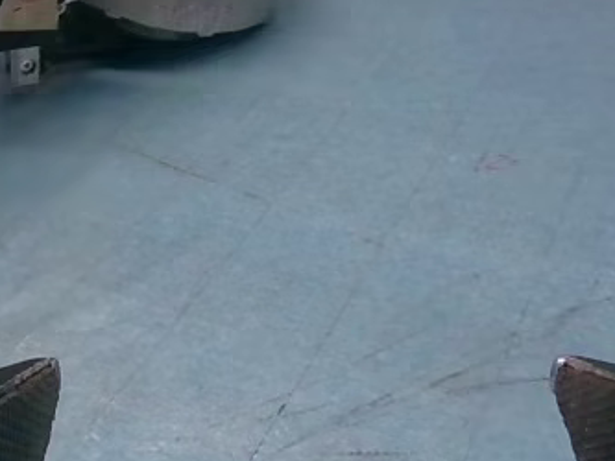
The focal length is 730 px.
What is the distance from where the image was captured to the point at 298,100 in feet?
0.950

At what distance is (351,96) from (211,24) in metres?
0.065

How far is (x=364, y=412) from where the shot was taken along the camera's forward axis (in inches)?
6.58

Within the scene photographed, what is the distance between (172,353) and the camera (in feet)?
0.610

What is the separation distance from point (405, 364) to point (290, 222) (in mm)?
69

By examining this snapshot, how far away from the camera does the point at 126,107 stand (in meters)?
0.294

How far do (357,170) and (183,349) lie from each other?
95 millimetres

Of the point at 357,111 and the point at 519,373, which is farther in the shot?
the point at 357,111

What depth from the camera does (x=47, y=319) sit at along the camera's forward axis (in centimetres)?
20.0

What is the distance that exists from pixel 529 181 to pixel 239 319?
0.346 ft

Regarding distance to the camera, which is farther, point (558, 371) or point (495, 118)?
point (495, 118)

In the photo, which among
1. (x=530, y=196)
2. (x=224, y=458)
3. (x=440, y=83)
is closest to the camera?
(x=224, y=458)

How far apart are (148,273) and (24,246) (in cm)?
4.8

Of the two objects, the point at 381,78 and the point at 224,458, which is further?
the point at 381,78

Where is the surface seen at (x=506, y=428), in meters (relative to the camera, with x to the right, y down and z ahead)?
(0.043, 0.044, 0.162)

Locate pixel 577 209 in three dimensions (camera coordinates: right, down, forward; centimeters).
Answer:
(8.0, -0.6, 22.8)

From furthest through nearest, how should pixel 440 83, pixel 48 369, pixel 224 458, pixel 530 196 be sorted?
pixel 440 83 > pixel 530 196 > pixel 224 458 > pixel 48 369

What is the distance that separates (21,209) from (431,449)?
6.48 inches

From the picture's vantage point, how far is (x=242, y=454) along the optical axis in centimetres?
15.9

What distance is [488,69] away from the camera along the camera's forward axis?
29.6 cm

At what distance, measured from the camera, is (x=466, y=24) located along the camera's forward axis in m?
0.327

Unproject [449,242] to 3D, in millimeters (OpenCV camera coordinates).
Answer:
(41, 4, 218)

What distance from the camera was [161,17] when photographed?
287mm
